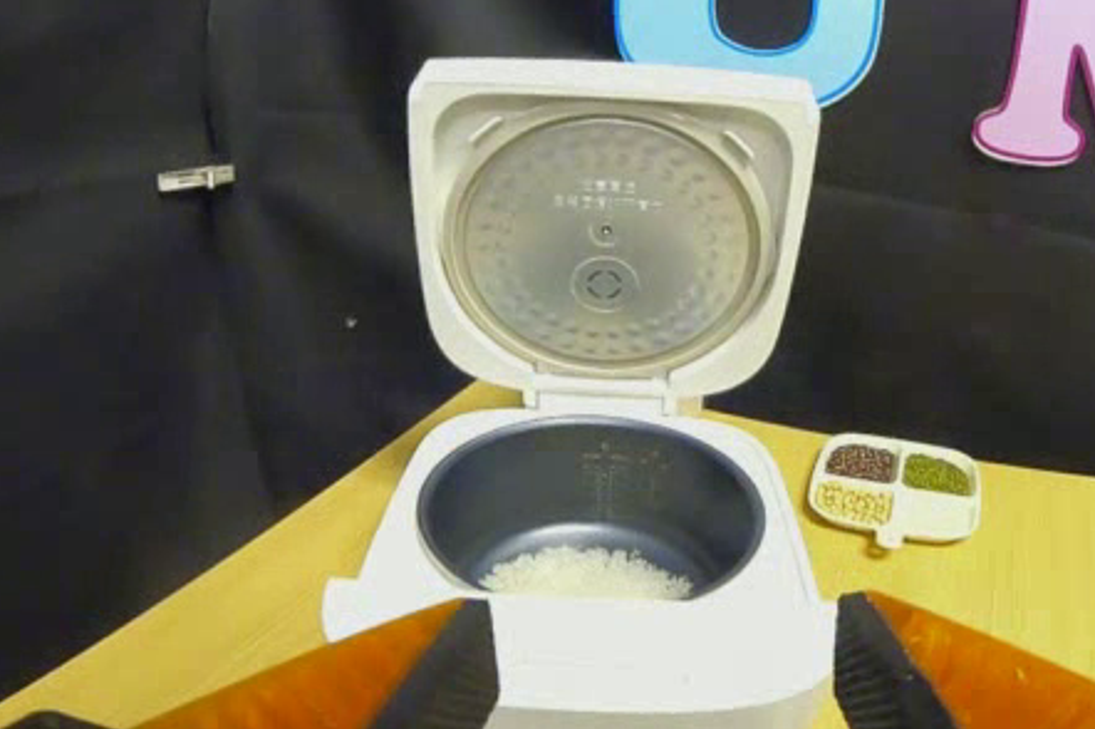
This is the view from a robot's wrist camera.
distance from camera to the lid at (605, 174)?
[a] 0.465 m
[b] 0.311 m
a
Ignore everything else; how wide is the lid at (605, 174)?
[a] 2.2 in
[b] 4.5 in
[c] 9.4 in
c
